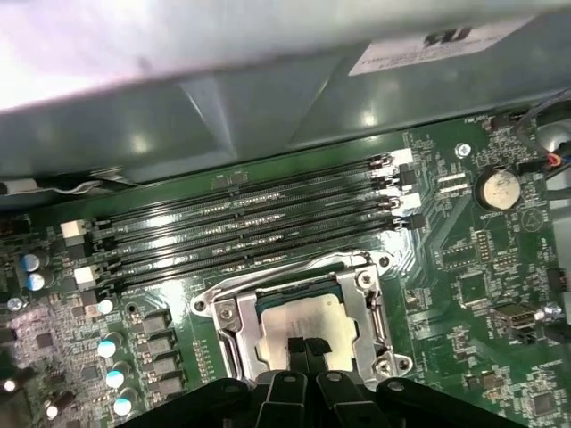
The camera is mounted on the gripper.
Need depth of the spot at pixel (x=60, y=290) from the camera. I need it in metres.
About 0.166 m.

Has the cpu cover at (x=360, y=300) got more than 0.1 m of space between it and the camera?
Yes.

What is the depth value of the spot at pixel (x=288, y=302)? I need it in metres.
About 0.169 m.

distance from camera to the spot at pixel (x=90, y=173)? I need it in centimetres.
About 13.6 cm.

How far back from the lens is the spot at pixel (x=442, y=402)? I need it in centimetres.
About 9.8 cm.

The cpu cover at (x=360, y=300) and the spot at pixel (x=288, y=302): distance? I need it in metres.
About 0.035 m.

